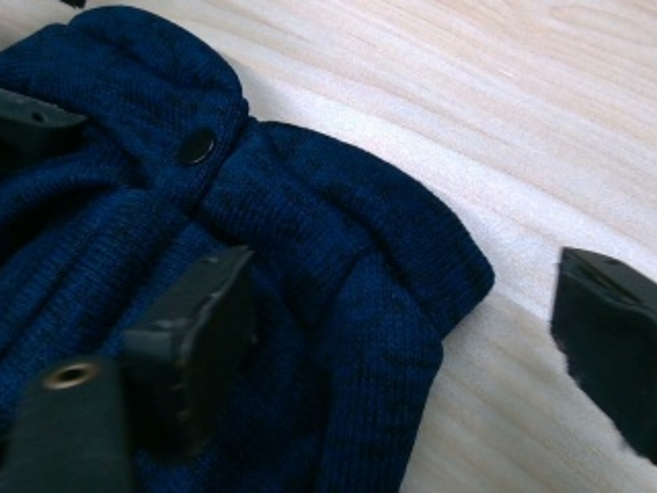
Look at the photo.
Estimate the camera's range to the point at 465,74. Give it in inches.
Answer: 6
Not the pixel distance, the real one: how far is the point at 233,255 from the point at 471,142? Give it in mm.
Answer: 88
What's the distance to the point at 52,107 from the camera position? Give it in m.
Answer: 0.13
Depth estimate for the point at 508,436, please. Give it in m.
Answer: 0.11
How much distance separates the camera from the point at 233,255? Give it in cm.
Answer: 9
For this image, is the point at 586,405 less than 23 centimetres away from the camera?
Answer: yes
